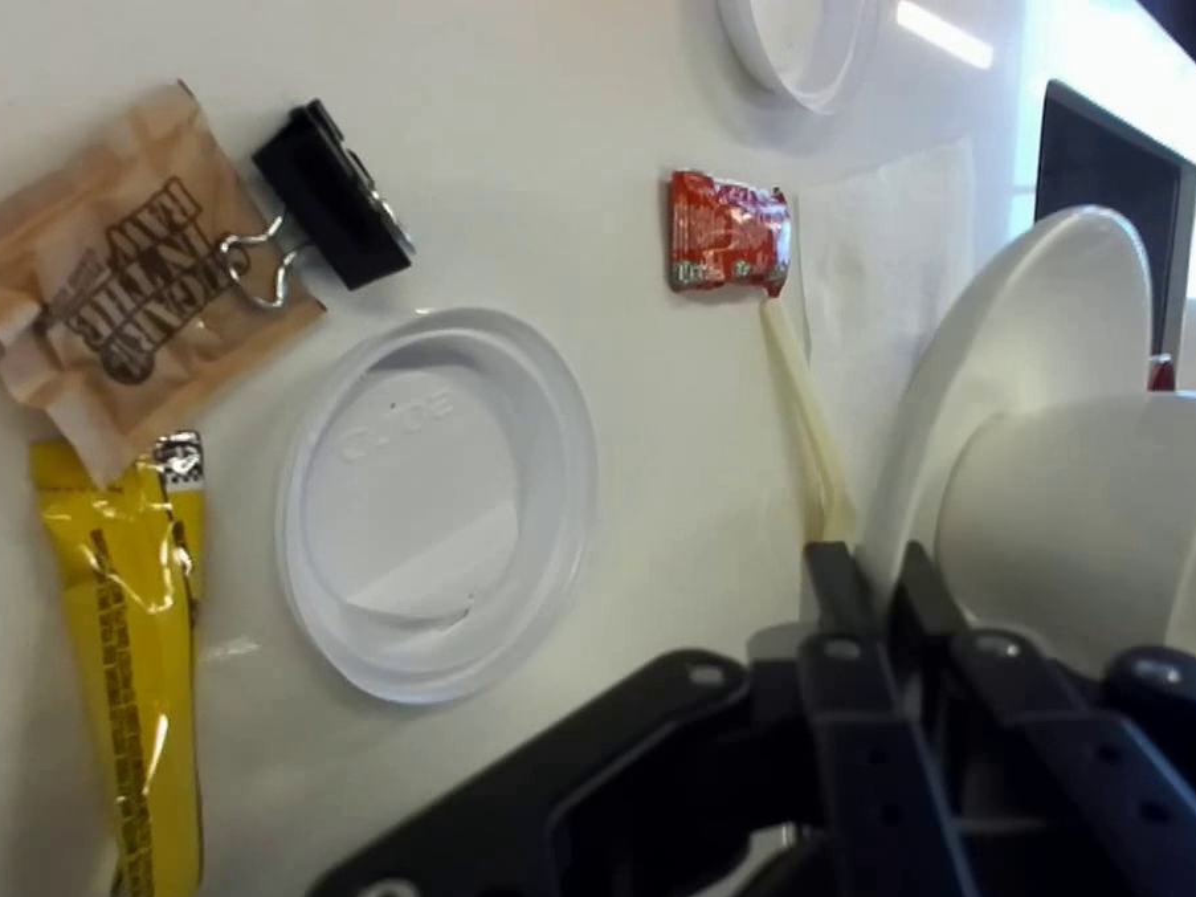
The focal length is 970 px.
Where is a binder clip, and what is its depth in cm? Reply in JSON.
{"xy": [311, 170], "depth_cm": 18.9}
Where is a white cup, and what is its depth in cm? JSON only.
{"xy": [1094, 545], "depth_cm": 17.3}
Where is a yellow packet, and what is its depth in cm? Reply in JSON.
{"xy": [123, 527], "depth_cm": 17.2}
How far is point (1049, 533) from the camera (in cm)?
17.9
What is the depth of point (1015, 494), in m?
0.18
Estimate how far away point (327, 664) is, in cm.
21.9
